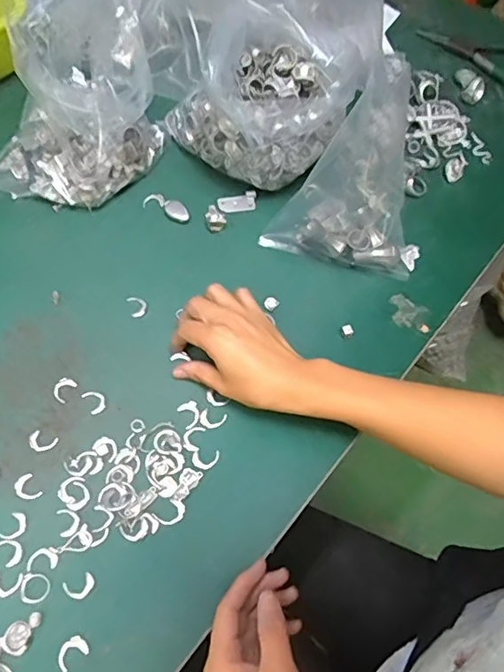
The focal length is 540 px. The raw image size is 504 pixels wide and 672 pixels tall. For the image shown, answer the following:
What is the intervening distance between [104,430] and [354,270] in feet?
0.908

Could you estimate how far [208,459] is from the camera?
1.417 feet

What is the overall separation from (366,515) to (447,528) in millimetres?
161

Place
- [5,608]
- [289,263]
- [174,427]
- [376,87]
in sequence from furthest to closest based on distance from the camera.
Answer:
[376,87], [289,263], [174,427], [5,608]

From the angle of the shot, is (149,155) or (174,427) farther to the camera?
(149,155)

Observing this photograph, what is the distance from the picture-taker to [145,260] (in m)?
0.528

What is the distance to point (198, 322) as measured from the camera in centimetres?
44.4

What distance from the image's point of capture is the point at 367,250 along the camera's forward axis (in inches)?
20.53

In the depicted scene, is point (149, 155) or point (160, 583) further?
point (149, 155)

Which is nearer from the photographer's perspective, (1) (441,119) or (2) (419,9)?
(1) (441,119)

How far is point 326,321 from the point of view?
0.503 meters

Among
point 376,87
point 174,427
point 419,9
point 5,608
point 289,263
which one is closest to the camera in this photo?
point 5,608

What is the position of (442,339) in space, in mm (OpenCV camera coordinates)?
(439, 13, 1236)

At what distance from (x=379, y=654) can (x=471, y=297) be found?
897 millimetres

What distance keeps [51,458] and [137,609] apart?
0.447ft

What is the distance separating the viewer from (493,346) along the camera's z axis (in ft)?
4.291

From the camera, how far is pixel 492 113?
65.3cm

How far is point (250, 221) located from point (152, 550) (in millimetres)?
324

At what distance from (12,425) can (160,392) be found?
122 millimetres

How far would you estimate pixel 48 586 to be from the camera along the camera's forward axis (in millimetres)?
381

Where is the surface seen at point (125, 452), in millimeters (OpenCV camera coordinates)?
(-101, 95, 432)

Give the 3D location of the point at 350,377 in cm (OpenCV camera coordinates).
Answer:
(7.6, 3.3, 41.5)

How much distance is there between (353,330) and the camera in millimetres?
492
